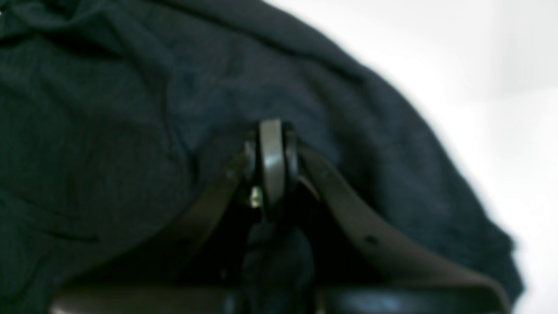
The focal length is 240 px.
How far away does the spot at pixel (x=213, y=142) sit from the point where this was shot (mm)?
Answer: 127mm
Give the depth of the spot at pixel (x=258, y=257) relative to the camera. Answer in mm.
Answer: 117mm
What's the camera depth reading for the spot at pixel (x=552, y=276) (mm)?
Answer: 109mm
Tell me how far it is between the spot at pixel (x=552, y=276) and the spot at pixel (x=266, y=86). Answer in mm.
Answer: 165mm
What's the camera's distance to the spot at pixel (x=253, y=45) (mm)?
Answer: 131mm
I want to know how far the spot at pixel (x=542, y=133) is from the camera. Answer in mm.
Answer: 119mm
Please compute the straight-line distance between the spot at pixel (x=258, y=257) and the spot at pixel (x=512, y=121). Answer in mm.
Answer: 147mm
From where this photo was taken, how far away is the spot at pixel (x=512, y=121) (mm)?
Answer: 121mm
